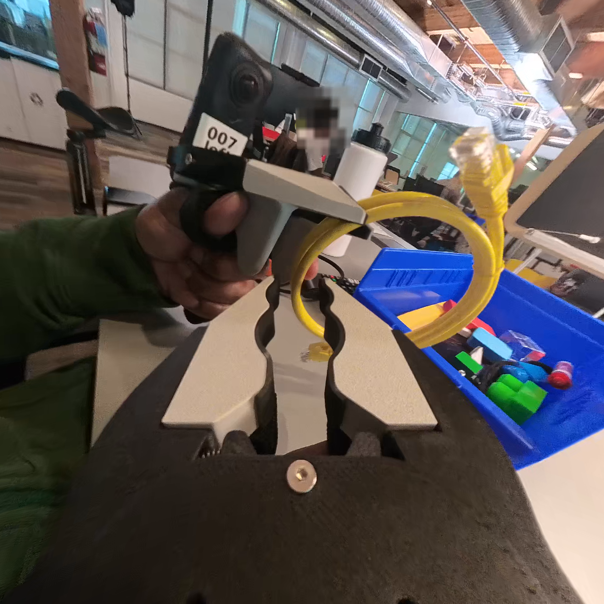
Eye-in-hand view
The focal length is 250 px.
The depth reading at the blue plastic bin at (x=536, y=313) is 38.7 centimetres.
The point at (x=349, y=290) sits 35.9 centimetres from the camera.
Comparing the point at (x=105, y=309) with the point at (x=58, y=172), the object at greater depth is the point at (x=58, y=172).
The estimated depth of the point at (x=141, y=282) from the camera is 20.1 centimetres.
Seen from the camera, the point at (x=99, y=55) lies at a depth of 197.4 centimetres.
